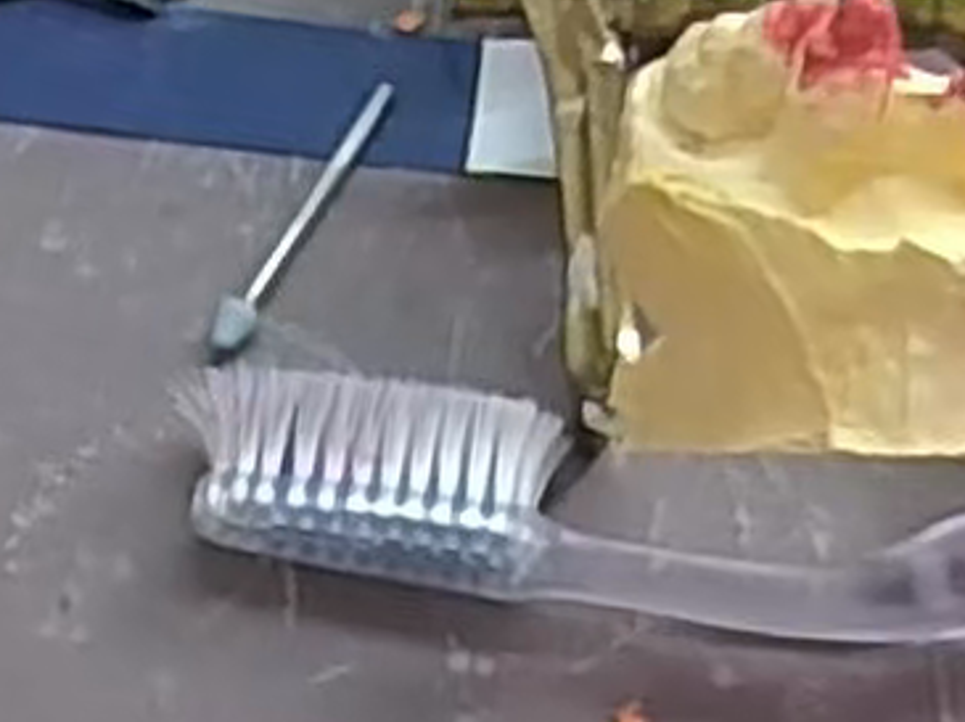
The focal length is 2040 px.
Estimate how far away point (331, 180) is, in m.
0.24
